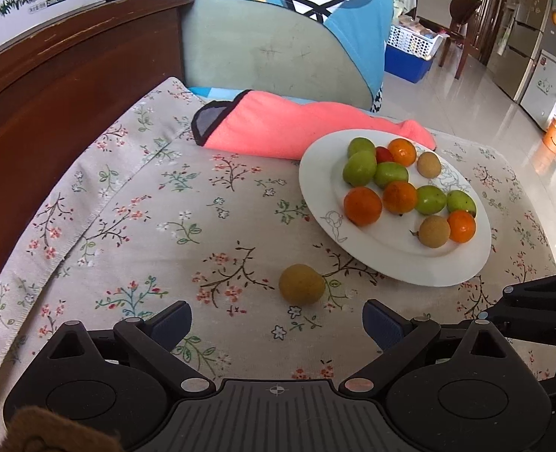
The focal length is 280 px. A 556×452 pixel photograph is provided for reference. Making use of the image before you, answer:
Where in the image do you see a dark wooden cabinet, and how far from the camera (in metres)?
(64, 82), 0.180 metres

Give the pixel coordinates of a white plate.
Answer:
[390, 254]

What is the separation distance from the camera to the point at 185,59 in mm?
394

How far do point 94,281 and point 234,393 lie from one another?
18.4cm

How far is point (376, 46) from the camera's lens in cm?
32.1

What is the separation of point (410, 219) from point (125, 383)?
243 millimetres

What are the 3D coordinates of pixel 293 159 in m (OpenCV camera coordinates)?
(0.016, -0.069, 0.283)

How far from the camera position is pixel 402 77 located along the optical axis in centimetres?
146.8

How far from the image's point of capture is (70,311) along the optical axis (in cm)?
16.4

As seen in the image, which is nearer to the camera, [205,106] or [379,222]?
[379,222]

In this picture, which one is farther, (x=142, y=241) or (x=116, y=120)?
(x=116, y=120)

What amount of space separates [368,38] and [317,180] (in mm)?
251

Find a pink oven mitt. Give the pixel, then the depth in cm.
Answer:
(289, 127), 28.9 cm

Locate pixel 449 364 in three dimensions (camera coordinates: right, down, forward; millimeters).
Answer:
(47, 37, 59)

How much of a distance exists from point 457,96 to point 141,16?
1960 mm

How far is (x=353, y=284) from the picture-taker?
196 mm

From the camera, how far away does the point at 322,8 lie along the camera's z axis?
0.964ft

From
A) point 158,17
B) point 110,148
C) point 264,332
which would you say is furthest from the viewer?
point 158,17

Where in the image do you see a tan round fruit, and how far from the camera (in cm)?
(302, 283), 17.4 cm

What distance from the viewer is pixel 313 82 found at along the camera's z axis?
0.390 meters

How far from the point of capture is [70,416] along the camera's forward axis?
0.119 feet
